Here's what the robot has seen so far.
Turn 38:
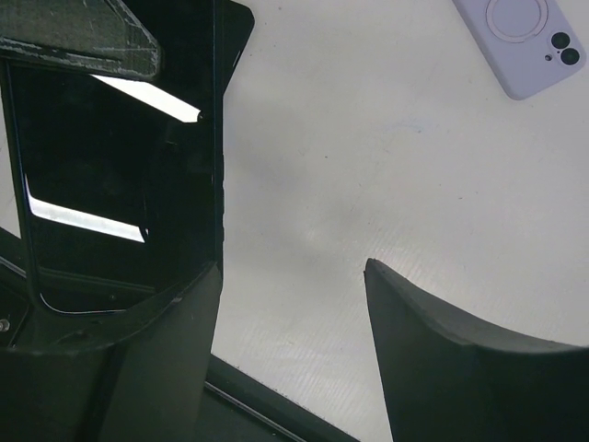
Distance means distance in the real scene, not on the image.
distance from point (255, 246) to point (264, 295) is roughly 0.050 metres
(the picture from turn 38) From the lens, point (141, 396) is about 0.074 metres away.
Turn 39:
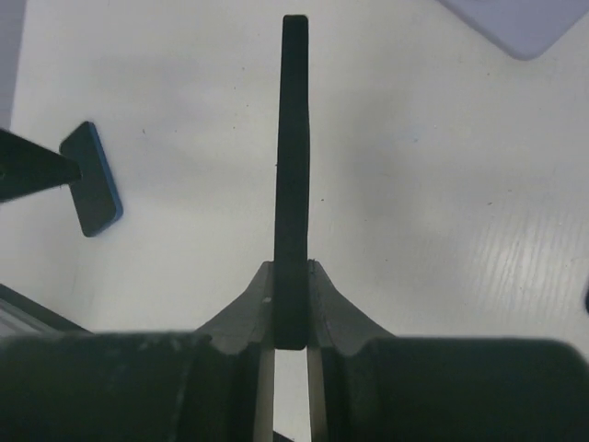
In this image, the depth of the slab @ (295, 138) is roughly 0.139 metres.
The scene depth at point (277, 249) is 0.125 metres.
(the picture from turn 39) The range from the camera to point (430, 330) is 0.296 metres.
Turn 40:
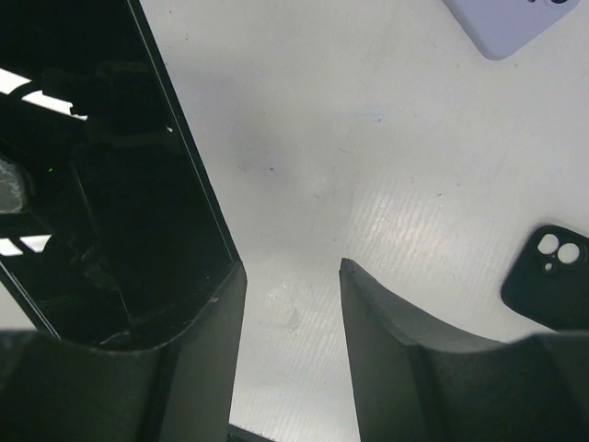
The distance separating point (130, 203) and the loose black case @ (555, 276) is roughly 0.313 metres.
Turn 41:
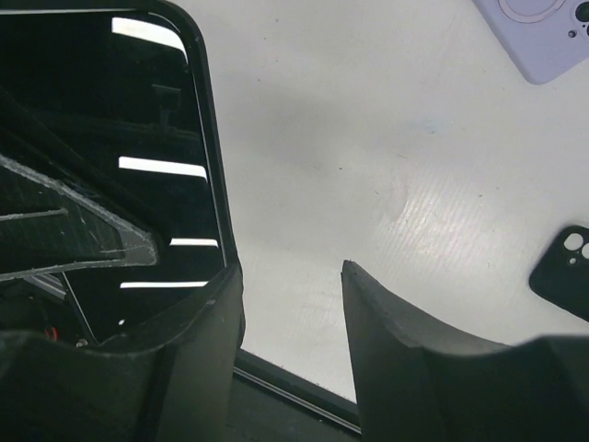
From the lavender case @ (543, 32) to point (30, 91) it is 0.384 metres.
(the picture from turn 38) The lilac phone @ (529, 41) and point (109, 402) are 0.430 metres apart.
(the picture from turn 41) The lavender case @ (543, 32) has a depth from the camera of 0.313 metres.
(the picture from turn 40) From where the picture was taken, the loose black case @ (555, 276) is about 0.282 metres away.
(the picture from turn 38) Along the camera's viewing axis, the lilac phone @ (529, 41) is 0.339 metres out.
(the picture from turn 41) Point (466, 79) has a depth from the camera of 0.336 metres.
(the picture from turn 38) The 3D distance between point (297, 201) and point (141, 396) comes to 0.301 metres.
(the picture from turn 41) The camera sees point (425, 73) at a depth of 0.343 metres.
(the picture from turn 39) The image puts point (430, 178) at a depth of 0.296 metres.
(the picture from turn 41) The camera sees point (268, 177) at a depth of 0.387 metres.
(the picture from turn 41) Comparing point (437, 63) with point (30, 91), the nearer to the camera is point (30, 91).
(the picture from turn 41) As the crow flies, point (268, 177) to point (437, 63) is 0.199 metres.
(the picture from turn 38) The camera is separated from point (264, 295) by 0.367 metres.
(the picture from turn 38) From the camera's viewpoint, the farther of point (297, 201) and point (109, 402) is point (297, 201).
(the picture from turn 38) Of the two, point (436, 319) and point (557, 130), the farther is point (557, 130).
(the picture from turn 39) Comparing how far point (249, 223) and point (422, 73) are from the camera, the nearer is point (422, 73).
